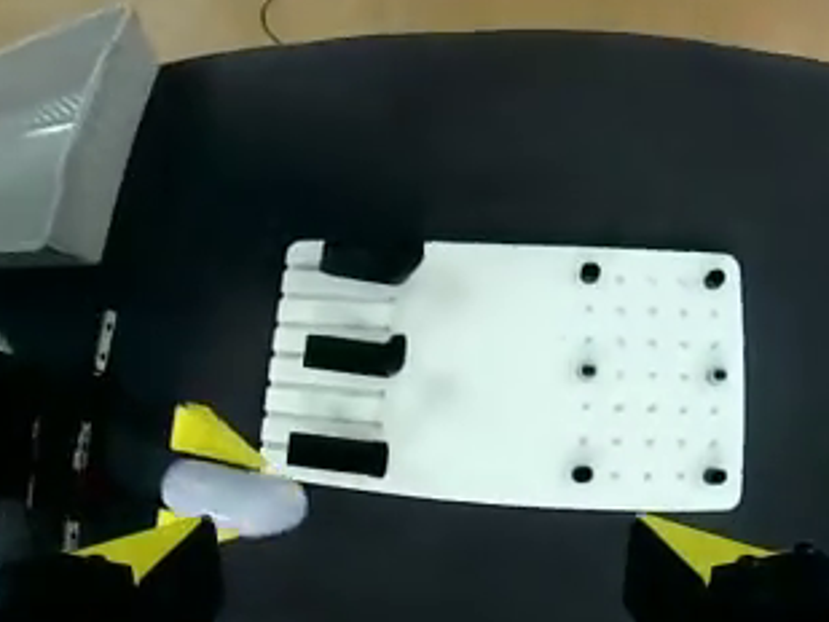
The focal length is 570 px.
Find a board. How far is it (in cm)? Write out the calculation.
Location: (637, 376)
Opposite edges: (499, 506), (512, 246)
Size in pixels = sqrt((512 - 499)^2 + (506 - 246)^2) = 260 px
True size: about 15.8 cm
Depth = focal length * true size / size in pixels = 570 * 15.8 / 260 = 34.6 cm
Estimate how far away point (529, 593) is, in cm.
30.6
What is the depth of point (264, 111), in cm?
42.2
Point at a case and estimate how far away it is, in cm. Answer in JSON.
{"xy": [237, 486], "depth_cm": 18.9}
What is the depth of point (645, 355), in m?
0.32
